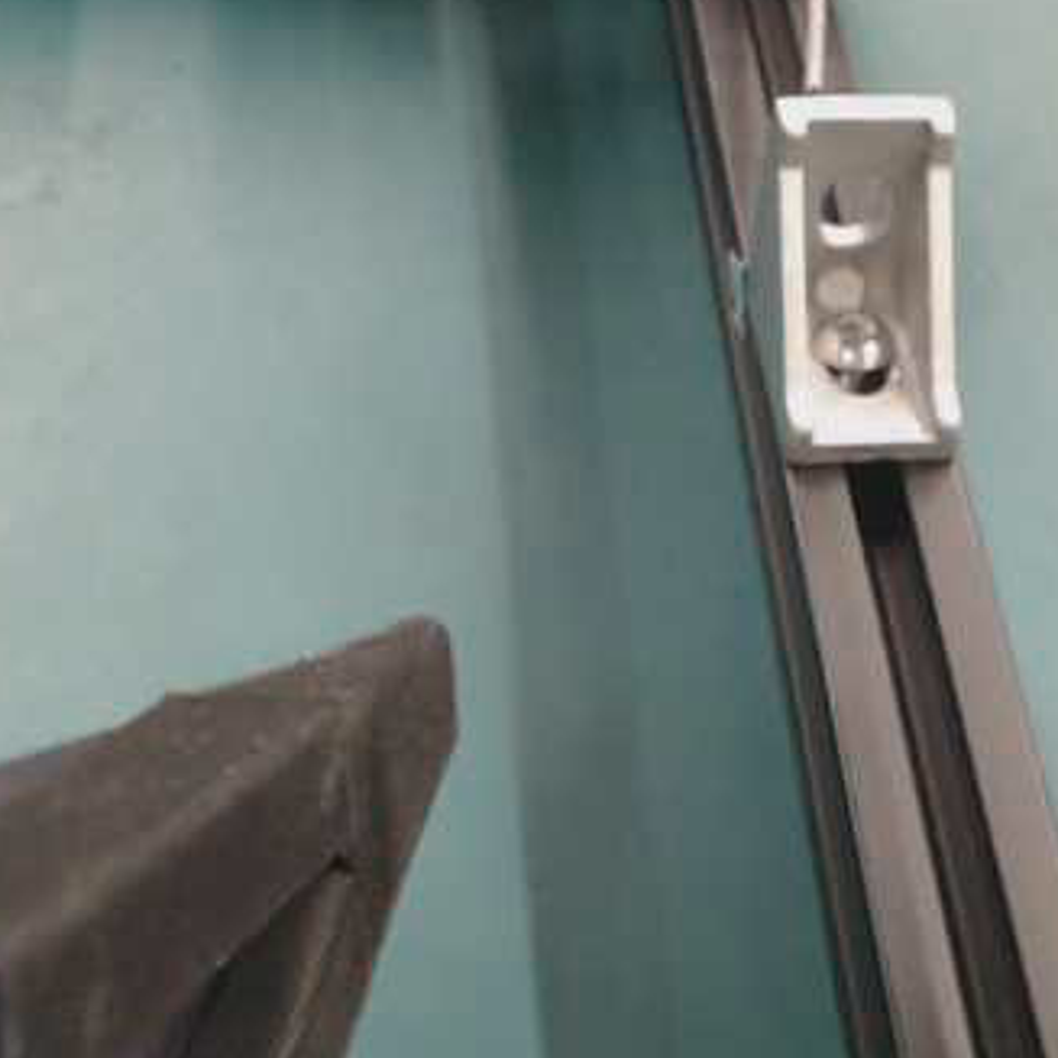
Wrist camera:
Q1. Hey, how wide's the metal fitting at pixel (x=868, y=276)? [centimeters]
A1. roughly 1.8 cm

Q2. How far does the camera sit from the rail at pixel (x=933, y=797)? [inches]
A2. The camera is 7.5 in from the rail at pixel (x=933, y=797).

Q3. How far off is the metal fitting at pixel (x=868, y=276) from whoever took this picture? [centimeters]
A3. It's 22.5 cm away.

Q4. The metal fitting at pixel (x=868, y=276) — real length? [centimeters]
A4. My estimate is 3.7 cm.

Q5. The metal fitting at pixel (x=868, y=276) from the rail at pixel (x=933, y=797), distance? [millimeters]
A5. It comes to 63 mm.

